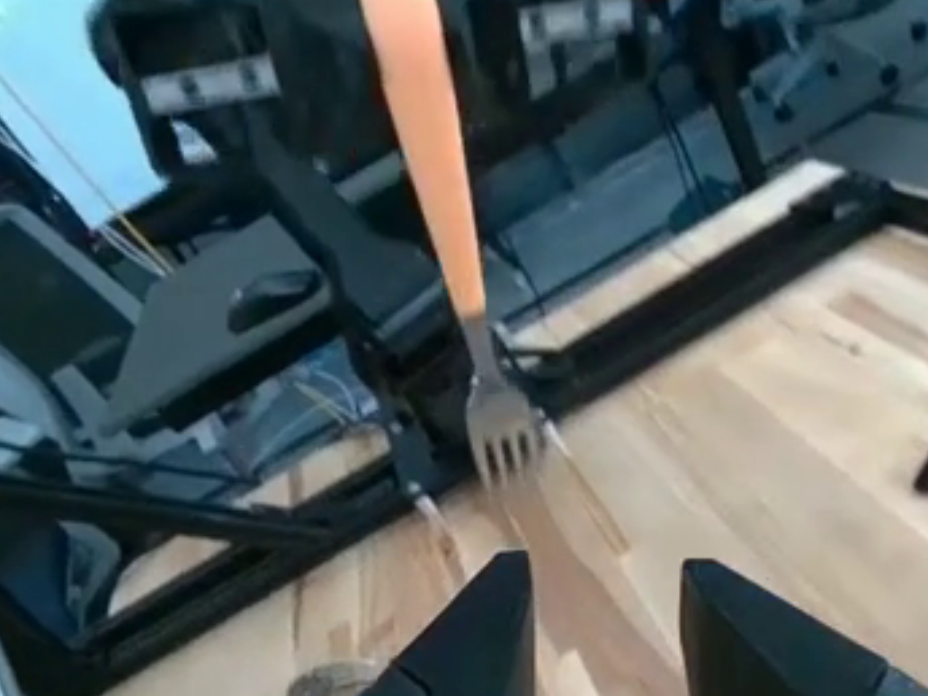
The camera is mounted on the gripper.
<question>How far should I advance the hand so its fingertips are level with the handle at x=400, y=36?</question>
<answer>6.4 in more.</answer>
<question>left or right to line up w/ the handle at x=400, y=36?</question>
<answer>left</answer>
